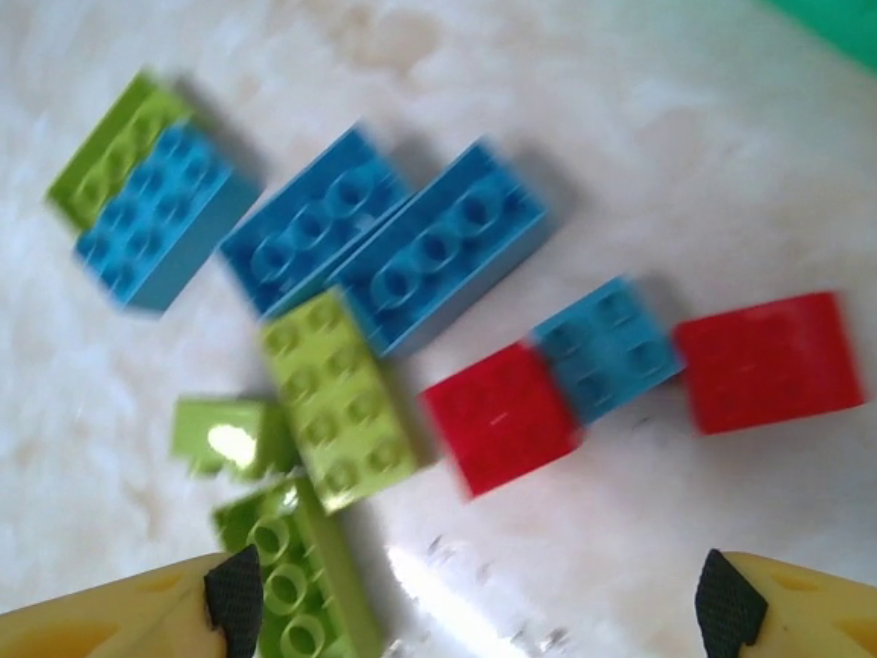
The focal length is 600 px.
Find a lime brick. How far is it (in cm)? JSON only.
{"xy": [353, 440], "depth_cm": 18.4}
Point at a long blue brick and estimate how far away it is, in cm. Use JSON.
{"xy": [180, 201], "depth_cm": 20.4}
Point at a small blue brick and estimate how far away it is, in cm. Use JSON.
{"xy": [285, 250], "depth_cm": 19.5}
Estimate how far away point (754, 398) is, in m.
0.157
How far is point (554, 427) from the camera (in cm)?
15.1
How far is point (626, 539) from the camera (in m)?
0.181
